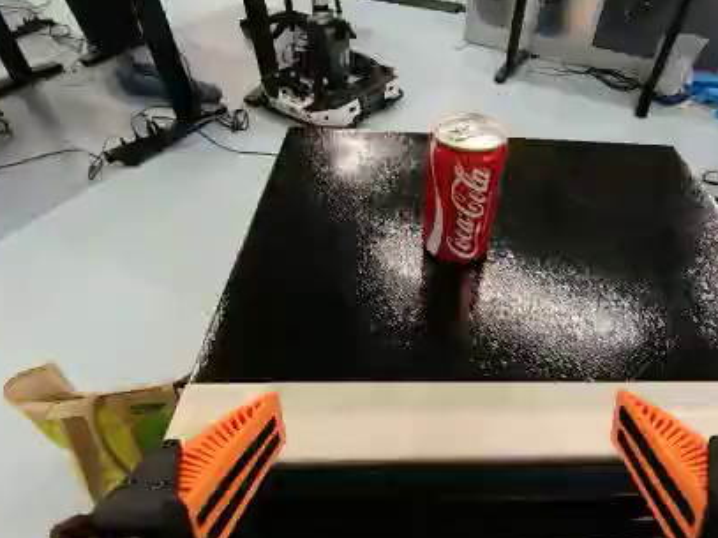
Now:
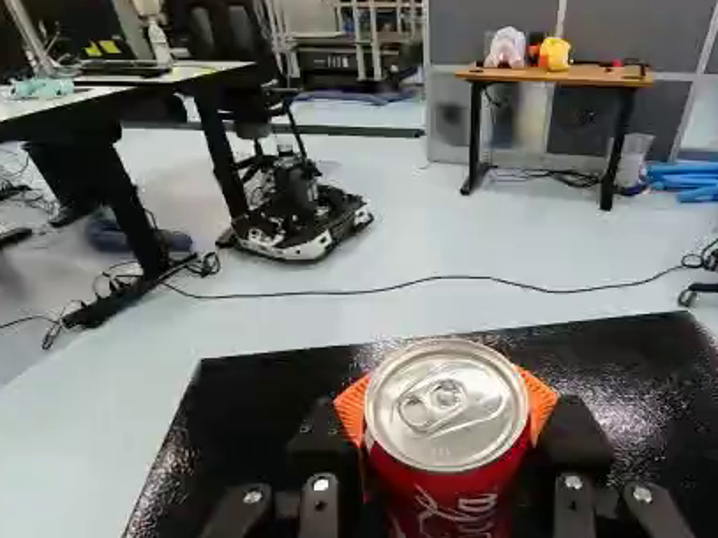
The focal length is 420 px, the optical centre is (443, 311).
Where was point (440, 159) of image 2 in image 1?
[477, 41]
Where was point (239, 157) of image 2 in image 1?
[270, 10]
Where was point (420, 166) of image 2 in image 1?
[456, 46]
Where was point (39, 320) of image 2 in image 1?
[80, 152]
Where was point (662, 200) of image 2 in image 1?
[700, 114]
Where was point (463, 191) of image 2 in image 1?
[497, 79]
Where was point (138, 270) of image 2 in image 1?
[173, 115]
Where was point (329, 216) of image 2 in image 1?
[359, 84]
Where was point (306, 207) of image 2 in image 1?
[337, 71]
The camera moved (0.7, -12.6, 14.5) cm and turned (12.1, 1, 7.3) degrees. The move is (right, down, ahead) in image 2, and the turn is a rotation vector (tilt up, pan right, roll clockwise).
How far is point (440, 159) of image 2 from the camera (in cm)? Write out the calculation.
Same point in image 1: (477, 41)
Lens distortion: small
Corrected for the turn = (477, 41) rotated by (-12.1, -1, -7.3) degrees = (441, 151)
Disparity in y = 151 − 159 = -8 px, too small to triangulate
Depth by eye ≈ 319.1 cm
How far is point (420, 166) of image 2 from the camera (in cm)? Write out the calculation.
Same point in image 1: (456, 46)
Lens distortion: small
Corrected for the turn = (456, 46) rotated by (-12.1, -1, -7.3) degrees = (423, 158)
Disparity in y = 158 − 166 = -8 px, too small to triangulate
Depth by eye ≈ 318.7 cm
